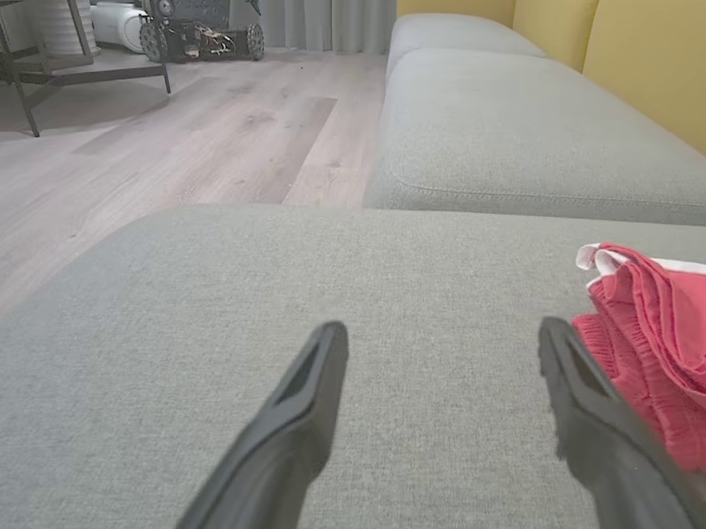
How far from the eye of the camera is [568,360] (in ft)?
0.27

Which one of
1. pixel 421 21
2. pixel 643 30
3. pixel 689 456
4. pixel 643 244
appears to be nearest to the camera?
pixel 689 456

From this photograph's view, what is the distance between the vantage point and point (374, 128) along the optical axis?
1997 millimetres

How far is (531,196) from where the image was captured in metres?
0.61

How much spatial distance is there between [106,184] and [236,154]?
0.40 metres

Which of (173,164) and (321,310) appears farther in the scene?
(173,164)

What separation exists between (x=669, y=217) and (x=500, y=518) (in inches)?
22.07

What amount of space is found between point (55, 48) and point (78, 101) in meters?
1.03

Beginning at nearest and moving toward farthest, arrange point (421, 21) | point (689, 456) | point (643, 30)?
point (689, 456) → point (643, 30) → point (421, 21)

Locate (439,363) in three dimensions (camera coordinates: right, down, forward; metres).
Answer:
(0.050, 0.058, 0.278)

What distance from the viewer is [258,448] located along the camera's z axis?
0.244ft

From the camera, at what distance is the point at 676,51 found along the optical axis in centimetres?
91.8

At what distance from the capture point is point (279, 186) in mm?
1485

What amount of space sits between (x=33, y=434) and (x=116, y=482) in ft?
0.20

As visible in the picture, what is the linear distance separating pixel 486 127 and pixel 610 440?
75.1cm

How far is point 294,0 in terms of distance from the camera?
3.52m

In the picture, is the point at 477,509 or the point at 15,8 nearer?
the point at 477,509

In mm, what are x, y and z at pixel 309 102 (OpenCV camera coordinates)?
(-186, -740, 2328)

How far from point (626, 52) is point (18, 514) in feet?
4.64

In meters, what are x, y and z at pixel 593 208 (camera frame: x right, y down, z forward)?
(0.314, -0.075, 0.598)

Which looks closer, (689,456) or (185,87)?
(689,456)

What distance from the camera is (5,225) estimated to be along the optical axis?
1.28 meters

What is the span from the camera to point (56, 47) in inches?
118.35
